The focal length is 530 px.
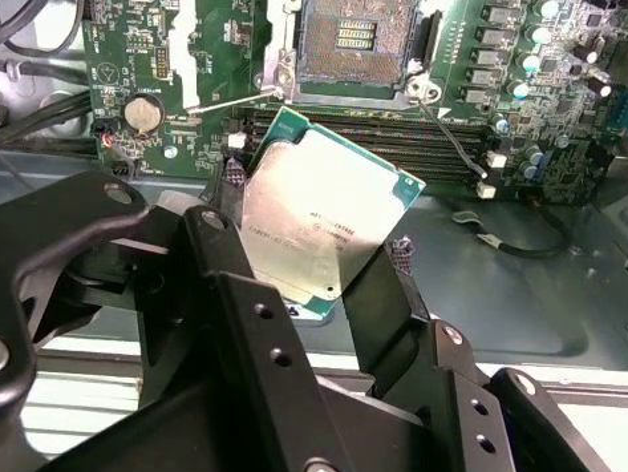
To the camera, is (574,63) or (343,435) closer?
(343,435)

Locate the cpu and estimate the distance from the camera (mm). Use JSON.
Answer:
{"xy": [324, 222], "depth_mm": 150}

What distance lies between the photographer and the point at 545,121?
312 mm

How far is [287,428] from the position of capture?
67 mm

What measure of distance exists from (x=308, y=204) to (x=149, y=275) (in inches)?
2.10

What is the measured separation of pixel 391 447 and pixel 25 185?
0.923 ft

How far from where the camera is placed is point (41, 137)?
0.316 metres

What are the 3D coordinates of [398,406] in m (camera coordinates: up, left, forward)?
(-0.036, -0.018, 0.113)

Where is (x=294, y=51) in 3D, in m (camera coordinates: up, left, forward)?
(0.096, 0.011, 0.277)

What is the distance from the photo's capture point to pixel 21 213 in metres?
0.085

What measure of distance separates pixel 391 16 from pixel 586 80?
0.378 feet

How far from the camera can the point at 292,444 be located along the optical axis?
2.56 inches

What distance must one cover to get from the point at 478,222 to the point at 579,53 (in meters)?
0.101

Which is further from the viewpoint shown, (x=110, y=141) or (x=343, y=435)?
(x=110, y=141)

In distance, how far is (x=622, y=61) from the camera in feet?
0.939

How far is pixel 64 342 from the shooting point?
190 millimetres

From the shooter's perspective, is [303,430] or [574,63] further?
[574,63]

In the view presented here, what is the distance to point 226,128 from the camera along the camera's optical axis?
0.990 feet
